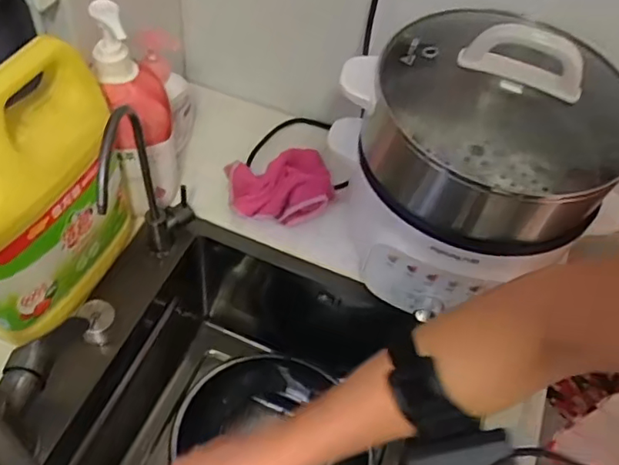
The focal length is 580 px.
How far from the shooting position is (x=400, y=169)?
0.626 m

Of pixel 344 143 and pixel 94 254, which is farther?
pixel 344 143

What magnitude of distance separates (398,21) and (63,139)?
0.557 m

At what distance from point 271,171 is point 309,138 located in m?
0.144

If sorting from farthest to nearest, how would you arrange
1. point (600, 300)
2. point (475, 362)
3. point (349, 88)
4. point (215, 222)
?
point (215, 222), point (349, 88), point (475, 362), point (600, 300)

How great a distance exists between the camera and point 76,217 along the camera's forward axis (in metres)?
0.553

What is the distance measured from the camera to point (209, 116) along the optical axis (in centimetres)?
90.6

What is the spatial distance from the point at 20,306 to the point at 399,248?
0.380 meters

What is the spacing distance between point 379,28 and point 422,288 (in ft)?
1.501

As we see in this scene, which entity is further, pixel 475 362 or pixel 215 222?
pixel 215 222

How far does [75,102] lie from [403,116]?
336 millimetres

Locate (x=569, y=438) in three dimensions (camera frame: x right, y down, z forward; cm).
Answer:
(38.1, 30.5, 88.9)

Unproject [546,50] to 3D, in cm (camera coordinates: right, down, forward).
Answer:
(21.0, -16.2, 54.5)

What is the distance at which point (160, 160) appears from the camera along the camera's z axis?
66.8cm

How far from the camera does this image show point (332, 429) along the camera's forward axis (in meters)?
0.408

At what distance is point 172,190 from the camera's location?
2.390 ft

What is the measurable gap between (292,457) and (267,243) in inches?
14.25

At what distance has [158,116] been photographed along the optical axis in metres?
0.621

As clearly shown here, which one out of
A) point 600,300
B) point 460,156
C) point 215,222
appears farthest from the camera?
point 215,222

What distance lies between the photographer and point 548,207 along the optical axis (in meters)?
0.530

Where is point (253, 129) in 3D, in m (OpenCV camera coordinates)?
(-0.090, -0.161, 0.912)

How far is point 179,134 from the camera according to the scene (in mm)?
780
